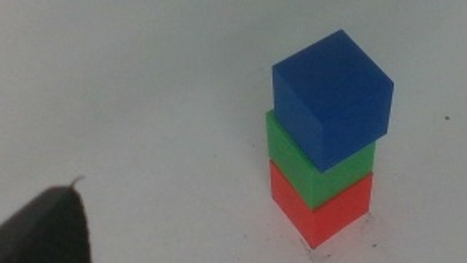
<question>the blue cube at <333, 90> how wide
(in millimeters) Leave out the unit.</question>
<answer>67</answer>
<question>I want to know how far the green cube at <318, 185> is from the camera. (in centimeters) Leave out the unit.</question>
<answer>45.9</answer>
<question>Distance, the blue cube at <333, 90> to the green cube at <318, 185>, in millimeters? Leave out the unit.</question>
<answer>75</answer>
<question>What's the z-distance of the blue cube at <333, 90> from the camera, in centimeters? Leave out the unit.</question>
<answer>41.6</answer>
